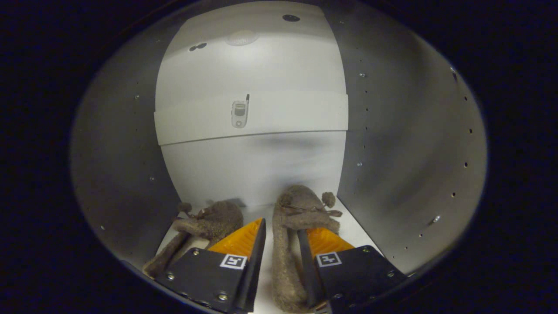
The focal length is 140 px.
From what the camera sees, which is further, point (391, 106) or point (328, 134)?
point (328, 134)

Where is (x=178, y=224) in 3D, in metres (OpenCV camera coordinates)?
(-0.128, 0.088, 0.126)

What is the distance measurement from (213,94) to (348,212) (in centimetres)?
34.5

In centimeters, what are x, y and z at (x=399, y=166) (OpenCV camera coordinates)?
(13.4, 0.5, 12.4)

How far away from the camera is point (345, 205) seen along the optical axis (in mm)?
265

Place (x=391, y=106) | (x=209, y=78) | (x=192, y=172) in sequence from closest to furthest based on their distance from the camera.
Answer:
(x=391, y=106), (x=209, y=78), (x=192, y=172)

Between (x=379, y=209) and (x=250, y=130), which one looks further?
(x=250, y=130)

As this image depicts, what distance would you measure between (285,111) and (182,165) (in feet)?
0.734

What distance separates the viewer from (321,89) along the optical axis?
0.665ft

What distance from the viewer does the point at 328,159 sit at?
0.848ft

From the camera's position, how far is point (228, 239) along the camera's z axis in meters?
0.093

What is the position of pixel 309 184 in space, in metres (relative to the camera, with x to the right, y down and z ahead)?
(0.053, 0.050, 0.280)

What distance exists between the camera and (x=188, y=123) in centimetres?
20.0

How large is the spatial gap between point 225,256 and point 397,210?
0.184 m

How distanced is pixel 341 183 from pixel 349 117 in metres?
0.155

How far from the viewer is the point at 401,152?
4.68 inches

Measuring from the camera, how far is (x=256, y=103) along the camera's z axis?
0.668 ft

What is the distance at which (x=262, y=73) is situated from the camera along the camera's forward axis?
0.599 ft

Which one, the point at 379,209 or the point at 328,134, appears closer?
the point at 379,209

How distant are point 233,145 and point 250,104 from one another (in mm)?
82

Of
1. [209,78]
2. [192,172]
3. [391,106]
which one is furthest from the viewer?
[192,172]

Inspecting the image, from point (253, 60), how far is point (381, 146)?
242mm

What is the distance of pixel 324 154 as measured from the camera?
0.831 feet
